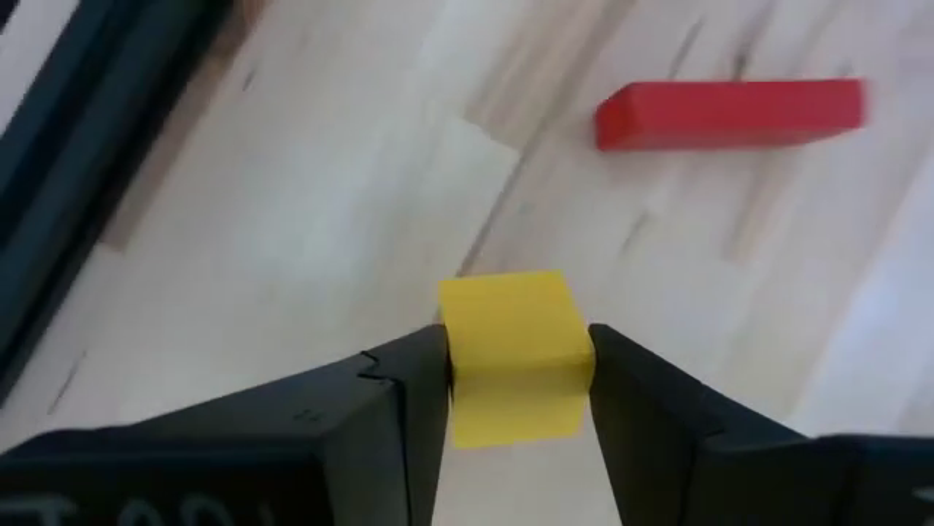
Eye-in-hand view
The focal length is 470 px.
Q: If a banner gradually covered the image from the bottom up, which of the yellow block seen at (520, 344) or the red wedge block seen at (660, 116) would be hidden first?
A: The yellow block.
Q: Looking from the bottom of the picture upward, is the yellow block seen at (520, 344) seen earlier than the red wedge block seen at (660, 116)?
A: Yes.
